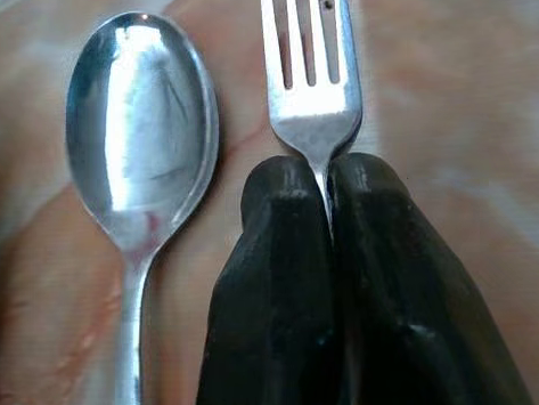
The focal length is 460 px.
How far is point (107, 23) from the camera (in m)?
0.121
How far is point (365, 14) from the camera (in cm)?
12.8
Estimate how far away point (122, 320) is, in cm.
10.6
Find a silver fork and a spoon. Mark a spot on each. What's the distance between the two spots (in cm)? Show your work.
Silver fork: pixel (315, 118), depth ~ 12.0 cm
Spoon: pixel (143, 132), depth ~ 11.2 cm
Difference across the image ~ 4.4 cm
Depth difference = 12.0 - 11.2 = 0.8 cm
Total distance = sqrt(difference across the image**2 + depth difference**2) = sqrt(4.4**2 + 0.8**2) = 4.5 cm
